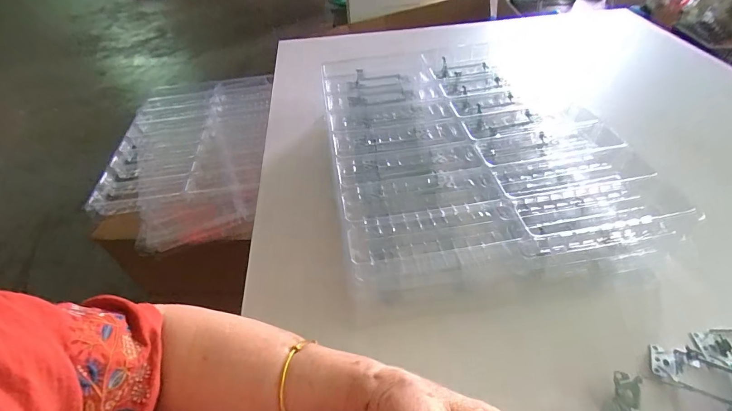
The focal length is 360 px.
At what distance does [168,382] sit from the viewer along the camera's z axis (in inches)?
11.87

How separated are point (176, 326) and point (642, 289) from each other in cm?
46.1

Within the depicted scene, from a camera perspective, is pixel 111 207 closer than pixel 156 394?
No

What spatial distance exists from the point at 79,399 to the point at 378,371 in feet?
0.662

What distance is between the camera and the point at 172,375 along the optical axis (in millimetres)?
303

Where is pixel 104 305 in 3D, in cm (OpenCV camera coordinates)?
(-21.9, 8.4, 30.4)

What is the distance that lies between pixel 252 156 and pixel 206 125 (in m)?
0.194

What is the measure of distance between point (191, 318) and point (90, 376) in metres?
0.088

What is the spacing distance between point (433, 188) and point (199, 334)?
0.919 feet

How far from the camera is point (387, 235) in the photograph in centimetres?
37.6

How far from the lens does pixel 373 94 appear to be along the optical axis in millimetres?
583

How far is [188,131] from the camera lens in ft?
2.651

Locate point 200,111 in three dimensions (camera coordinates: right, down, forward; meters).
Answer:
(-0.396, -0.226, 0.865)

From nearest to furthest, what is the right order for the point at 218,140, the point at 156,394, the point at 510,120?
the point at 156,394 < the point at 510,120 < the point at 218,140

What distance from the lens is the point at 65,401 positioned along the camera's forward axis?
0.752 feet

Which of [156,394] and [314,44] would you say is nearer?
[156,394]

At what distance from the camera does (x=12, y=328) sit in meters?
0.215

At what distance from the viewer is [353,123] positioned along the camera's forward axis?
529 mm

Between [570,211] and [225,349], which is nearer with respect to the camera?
[225,349]

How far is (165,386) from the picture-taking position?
0.990 ft

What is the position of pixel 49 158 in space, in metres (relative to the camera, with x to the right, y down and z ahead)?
(-1.493, -0.221, 1.709)

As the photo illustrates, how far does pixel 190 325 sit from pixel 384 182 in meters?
0.251

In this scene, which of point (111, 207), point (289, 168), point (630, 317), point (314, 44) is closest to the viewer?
point (630, 317)
